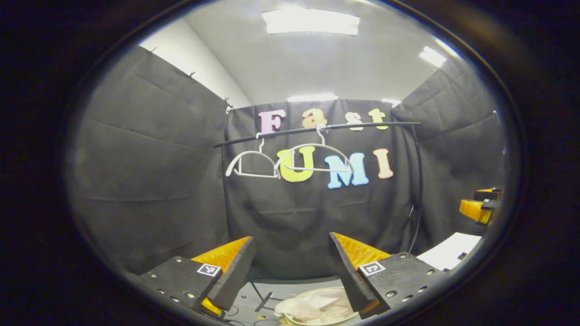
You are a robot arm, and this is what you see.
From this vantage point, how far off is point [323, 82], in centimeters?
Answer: 202.7cm.
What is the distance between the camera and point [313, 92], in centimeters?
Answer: 230.6cm.
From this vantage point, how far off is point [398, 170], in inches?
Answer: 37.2in.
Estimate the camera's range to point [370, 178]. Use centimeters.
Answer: 99.9cm.
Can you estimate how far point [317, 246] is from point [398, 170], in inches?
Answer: 38.4in.
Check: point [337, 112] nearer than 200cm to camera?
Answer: Yes.
